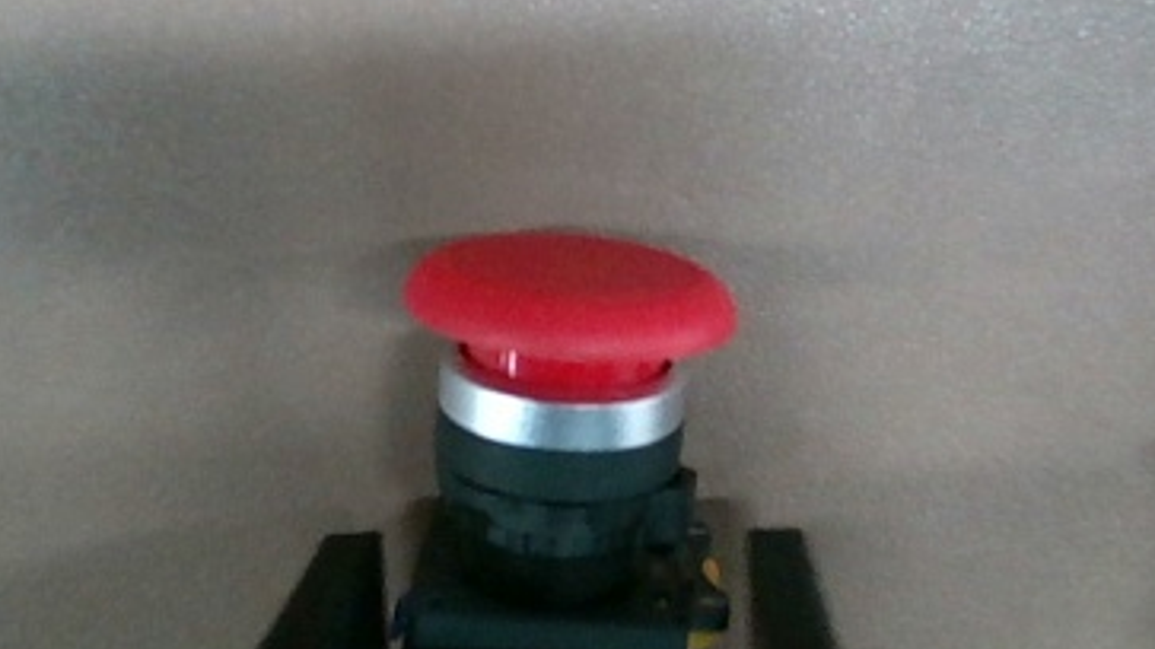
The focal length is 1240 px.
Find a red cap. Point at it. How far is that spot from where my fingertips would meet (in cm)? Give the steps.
Where the fingertips would meet: at (562, 593), depth ≈ 16.4 cm
Red cap: at (561, 313), depth ≈ 13.2 cm
Ahead = object depth - fingertip depth = 13.2 - 16.4 = -3.2 cm
Right of the fingertips ≈ 0.2 cm
Down from the fingertips ≈ -4.2 cm
Distance = √(ahead² + right² + down²) = √((-3.2)² + 0.2² + (-4.2)²) = 5.3 cm
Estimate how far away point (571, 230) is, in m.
0.16
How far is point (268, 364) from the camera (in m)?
0.16
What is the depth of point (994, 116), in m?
0.16
